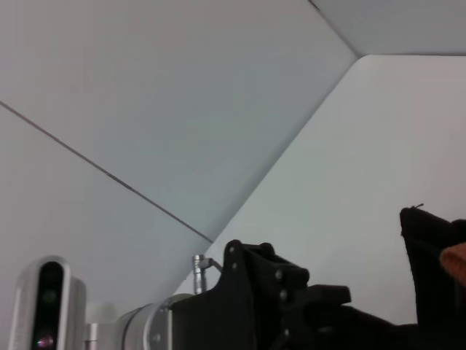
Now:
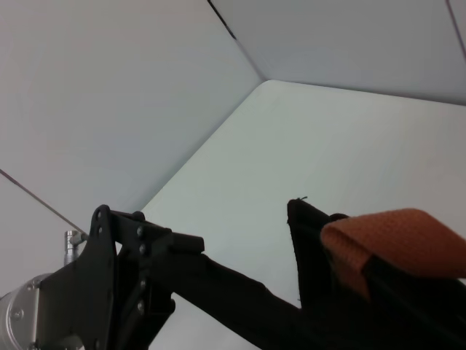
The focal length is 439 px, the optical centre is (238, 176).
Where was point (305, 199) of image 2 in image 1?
[417, 193]
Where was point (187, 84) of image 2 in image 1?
[276, 73]
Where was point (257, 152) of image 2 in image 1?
[356, 139]
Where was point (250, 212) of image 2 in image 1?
[354, 208]
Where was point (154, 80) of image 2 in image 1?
[242, 74]
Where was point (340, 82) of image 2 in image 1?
[450, 51]
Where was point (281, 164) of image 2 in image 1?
[385, 152]
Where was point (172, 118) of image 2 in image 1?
[263, 110]
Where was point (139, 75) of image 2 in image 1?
[227, 71]
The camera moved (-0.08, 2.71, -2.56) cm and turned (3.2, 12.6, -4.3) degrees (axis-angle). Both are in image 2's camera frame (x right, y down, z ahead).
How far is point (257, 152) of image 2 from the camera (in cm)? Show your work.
Same point in image 1: (356, 139)
Lens distortion: small
Without the rotation = (356, 139) rotated by (-3.2, -12.6, 4.3) degrees = (258, 170)
Disparity in y = 170 − 152 = 18 px
Pixels from centre = 170 − 176 = -6 px
Depth = (focal length × move down − pixels from centre × move ahead) / disparity = (439 × 2.71 − (-6) × (-2.56)) / 18 = (1189.69 − 15.36) / 18 = 1174.33 / 18 = 65.2 cm
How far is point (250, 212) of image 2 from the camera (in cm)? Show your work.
Same point in image 1: (354, 208)
Lens distortion: small
Without the rotation = (354, 208) rotated by (-3.2, -12.6, 4.3) degrees = (252, 236)
Disparity in y = 236 − 212 = 24 px
Pixels from centre = 236 − 176 = 60 px
Depth = (focal length × move down − pixels from centre × move ahead) / disparity = (439 × 2.71 − 60 × (-2.56)) / 24 = (1189.69 − (-153.6)) / 24 = 1343.29 / 24 = 56.0 cm
